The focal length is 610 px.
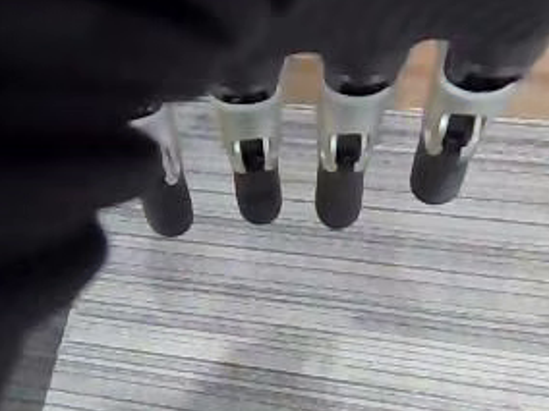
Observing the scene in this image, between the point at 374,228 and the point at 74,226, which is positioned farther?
the point at 374,228

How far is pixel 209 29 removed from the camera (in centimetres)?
7.1

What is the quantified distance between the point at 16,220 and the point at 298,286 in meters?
0.55

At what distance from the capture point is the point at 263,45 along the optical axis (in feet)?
0.33

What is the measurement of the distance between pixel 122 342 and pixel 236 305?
12.4 centimetres

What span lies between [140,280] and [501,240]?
36.6 centimetres

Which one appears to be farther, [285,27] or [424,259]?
[424,259]

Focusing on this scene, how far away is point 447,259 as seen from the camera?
1.973 feet

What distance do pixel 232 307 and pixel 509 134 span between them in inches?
13.10

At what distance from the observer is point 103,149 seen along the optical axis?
2.67 inches

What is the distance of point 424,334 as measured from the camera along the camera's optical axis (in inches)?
22.70

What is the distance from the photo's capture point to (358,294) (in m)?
0.60

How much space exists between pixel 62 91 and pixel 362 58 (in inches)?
2.61

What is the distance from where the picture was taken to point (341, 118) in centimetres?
18.4

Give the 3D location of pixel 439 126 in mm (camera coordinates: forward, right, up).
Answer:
(172, 45, 21)

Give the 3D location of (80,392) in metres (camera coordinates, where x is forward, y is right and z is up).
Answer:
(0.593, -0.198, -0.191)

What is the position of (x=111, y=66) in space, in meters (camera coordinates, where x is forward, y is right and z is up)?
(0.063, -0.017, 0.014)

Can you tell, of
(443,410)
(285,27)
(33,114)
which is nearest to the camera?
(33,114)

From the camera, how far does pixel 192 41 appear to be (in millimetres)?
70

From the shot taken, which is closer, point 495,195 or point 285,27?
point 285,27

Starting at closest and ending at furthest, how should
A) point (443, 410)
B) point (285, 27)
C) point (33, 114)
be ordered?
point (33, 114), point (285, 27), point (443, 410)

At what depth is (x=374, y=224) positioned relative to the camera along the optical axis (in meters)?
0.62

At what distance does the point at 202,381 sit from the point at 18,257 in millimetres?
548
